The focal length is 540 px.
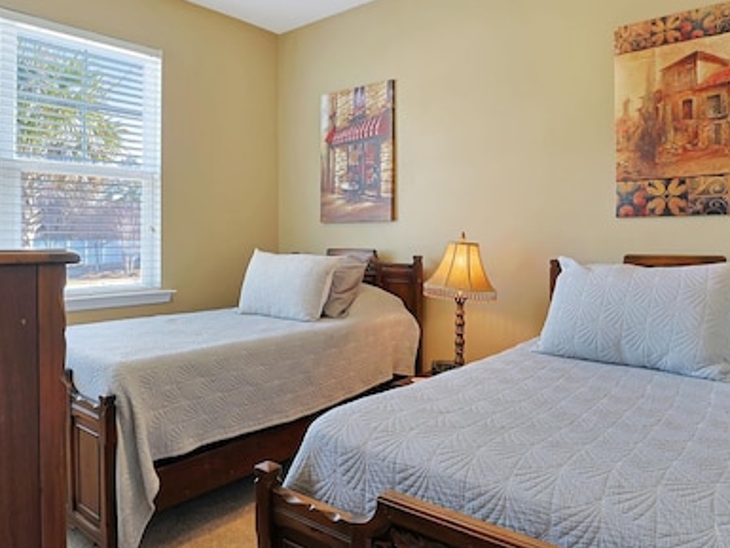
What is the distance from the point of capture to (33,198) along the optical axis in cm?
275

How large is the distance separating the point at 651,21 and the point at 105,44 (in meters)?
2.87

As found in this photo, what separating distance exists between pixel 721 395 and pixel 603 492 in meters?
0.88

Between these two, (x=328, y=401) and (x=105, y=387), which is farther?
(x=328, y=401)

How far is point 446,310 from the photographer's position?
11.1 ft

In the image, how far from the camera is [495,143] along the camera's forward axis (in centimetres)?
309

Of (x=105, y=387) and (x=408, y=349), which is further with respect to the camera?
(x=408, y=349)

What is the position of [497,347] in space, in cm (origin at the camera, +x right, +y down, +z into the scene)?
(72, 40, 318)

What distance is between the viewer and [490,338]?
10.5 feet

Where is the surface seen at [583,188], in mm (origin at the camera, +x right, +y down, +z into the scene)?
(1071, -436, 2846)

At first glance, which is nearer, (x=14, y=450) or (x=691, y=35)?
(x=14, y=450)

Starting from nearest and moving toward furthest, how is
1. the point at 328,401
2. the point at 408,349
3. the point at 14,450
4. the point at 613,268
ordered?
the point at 14,450, the point at 613,268, the point at 328,401, the point at 408,349

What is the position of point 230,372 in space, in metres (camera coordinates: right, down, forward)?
(-0.58, 0.41, 2.27)

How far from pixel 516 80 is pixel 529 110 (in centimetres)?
19

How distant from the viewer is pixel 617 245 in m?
2.77

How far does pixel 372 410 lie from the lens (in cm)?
155

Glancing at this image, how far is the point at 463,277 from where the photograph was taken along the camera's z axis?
9.50 ft

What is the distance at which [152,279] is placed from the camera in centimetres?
336

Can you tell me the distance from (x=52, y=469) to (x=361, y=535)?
701 mm

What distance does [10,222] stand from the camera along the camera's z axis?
105 inches

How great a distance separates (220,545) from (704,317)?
1946mm

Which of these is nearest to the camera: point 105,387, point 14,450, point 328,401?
point 14,450

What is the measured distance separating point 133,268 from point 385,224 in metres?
1.64
